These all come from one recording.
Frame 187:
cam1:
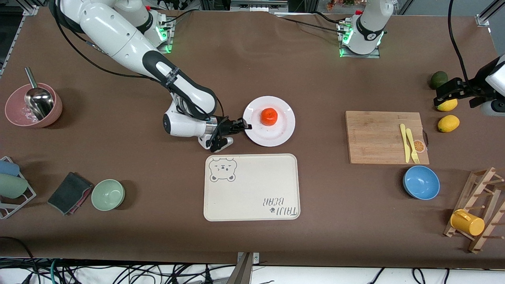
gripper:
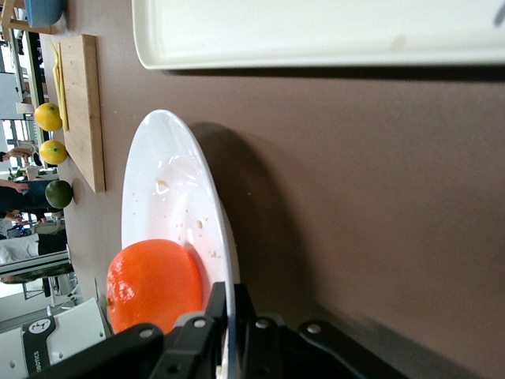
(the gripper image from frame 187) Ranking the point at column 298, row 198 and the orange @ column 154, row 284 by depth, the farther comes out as the orange @ column 154, row 284.
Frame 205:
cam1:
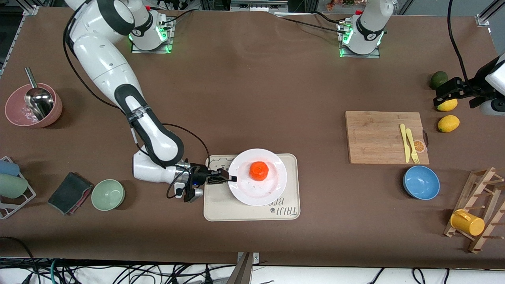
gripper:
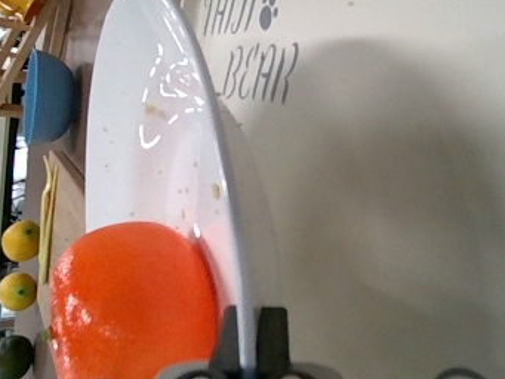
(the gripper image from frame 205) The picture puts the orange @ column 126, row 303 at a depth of 20.0 cm.
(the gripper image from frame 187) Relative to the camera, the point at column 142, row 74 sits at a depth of 29.4 cm.
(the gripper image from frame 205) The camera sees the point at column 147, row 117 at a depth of 25.8 cm.
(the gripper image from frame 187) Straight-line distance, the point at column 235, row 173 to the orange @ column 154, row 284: 8.4 cm.
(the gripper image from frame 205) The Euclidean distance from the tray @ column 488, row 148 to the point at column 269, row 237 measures 6.7 cm.
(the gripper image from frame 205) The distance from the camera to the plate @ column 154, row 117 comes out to 25.4 cm.
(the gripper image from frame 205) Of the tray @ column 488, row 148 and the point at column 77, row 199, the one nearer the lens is the tray @ column 488, row 148.
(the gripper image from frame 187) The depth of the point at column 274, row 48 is 14.4 cm.
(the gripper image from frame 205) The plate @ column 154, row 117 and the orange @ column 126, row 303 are 8.8 cm apart.
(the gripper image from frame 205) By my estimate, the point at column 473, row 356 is 16.1 cm from the camera.
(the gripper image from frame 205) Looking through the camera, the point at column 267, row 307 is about 15.7 cm away.
